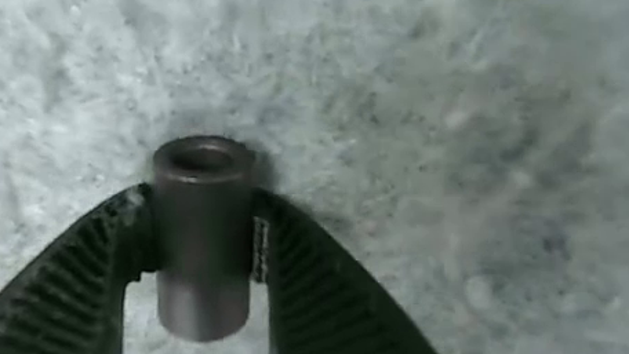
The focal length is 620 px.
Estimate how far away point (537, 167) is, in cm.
11.5
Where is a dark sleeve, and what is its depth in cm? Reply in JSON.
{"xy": [204, 232], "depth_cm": 10.5}
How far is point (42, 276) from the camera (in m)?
0.099
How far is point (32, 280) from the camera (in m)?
0.099
